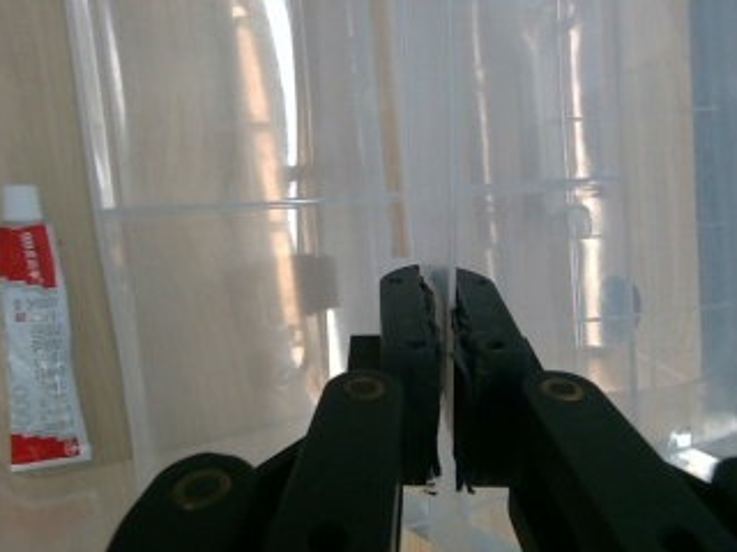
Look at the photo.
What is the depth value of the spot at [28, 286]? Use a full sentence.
The spot at [28, 286] has a depth from the camera of 9 in.
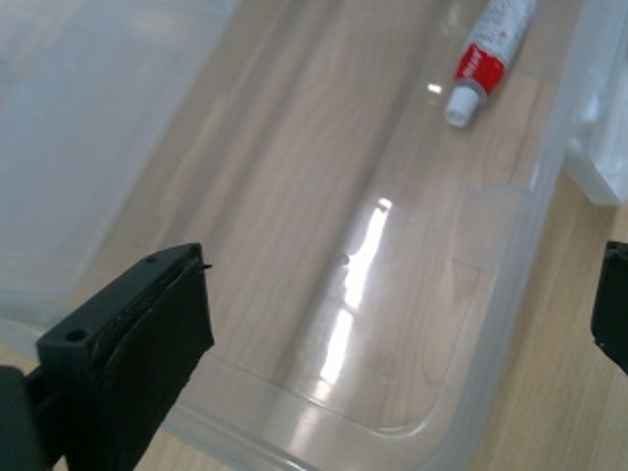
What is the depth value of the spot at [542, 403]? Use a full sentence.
The spot at [542, 403] has a depth from the camera of 7 in.
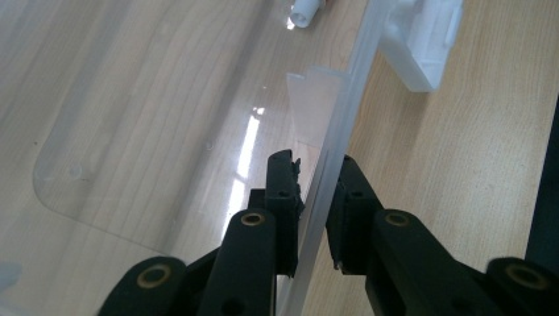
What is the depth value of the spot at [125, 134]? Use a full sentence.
The spot at [125, 134] has a depth from the camera of 7 in.
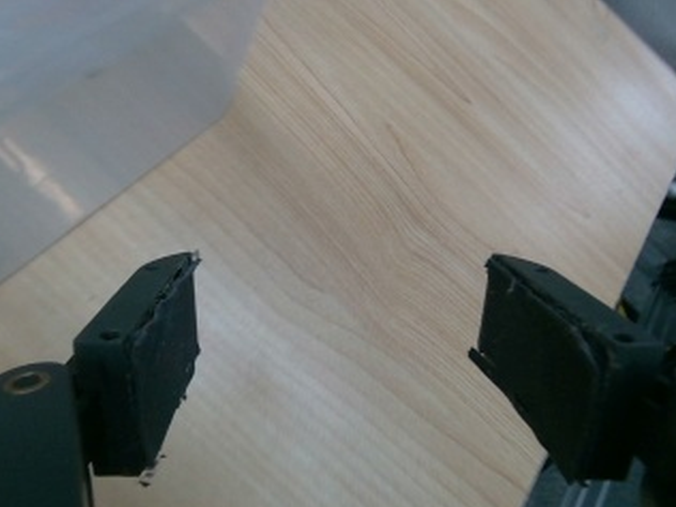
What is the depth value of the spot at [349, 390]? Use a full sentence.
The spot at [349, 390] has a depth from the camera of 8 in.
